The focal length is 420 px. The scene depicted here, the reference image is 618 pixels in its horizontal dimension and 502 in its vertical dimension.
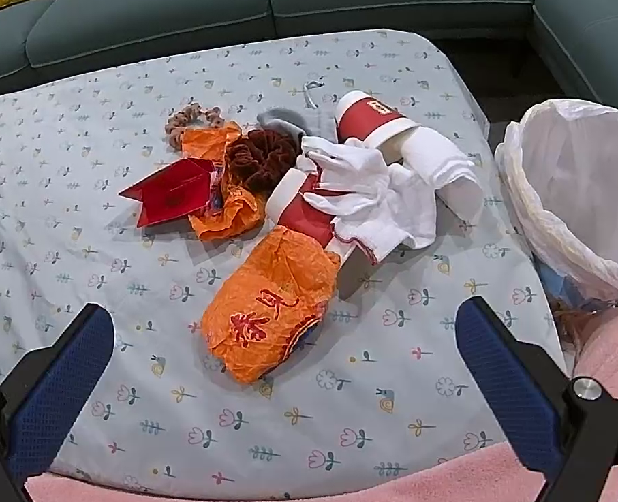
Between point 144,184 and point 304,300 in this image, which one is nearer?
point 304,300

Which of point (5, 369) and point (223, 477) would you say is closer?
point (223, 477)

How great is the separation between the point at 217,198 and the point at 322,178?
0.379 feet

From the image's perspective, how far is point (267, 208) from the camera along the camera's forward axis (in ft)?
1.226

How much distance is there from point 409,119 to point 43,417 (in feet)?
1.400

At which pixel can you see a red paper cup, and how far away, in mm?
[365, 123], 425 mm

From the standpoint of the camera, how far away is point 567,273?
34.5 centimetres

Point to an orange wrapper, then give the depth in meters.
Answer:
(273, 314), 0.339 meters

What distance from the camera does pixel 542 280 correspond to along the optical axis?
36.7cm

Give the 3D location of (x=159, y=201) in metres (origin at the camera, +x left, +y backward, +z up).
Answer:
(0.160, -0.430, 0.050)

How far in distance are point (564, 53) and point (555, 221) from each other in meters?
0.666

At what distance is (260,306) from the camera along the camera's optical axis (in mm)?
344

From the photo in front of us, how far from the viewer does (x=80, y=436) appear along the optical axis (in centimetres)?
31.4

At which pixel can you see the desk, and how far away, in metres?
[21,215], 0.450 metres

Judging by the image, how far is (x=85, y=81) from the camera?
1.924 ft

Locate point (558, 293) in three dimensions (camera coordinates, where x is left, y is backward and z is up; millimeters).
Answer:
(-242, -357, -51)

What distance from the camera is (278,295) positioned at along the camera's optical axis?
0.360 metres

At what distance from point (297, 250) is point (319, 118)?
0.183m

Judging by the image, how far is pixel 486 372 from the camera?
101mm

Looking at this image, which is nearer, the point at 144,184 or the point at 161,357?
the point at 161,357
